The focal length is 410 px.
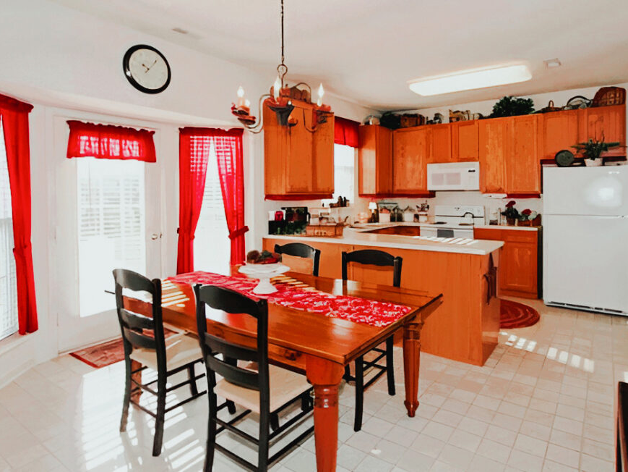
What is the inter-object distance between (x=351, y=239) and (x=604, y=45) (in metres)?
2.89

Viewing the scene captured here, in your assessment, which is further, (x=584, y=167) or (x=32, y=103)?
(x=584, y=167)

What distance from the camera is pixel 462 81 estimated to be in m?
4.60

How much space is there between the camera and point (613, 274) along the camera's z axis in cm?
437

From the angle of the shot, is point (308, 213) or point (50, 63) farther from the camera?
point (308, 213)

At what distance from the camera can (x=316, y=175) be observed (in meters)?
4.65

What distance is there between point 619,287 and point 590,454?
299cm

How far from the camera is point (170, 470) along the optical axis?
203 cm

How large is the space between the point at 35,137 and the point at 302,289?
255cm

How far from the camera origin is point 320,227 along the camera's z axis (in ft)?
14.0

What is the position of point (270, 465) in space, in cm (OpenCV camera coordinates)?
(-18, 98, 177)

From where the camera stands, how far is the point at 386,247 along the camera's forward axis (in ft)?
11.9

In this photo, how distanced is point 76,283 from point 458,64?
422 centimetres

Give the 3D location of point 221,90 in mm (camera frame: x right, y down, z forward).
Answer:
(-908, -1428, 4072)

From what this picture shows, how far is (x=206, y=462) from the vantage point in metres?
1.94

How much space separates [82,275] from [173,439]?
2041mm

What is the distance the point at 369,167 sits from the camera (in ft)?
19.9

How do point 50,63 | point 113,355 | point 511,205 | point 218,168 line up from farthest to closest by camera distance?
1. point 511,205
2. point 218,168
3. point 113,355
4. point 50,63

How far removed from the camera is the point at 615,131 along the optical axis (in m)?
4.74

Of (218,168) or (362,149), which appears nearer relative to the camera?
(218,168)

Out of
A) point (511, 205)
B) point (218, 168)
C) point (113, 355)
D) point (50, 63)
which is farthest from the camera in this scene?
point (511, 205)

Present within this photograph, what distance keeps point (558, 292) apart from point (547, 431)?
2.88m

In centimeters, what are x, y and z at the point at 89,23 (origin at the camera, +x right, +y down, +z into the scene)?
(-165, -157, 307)
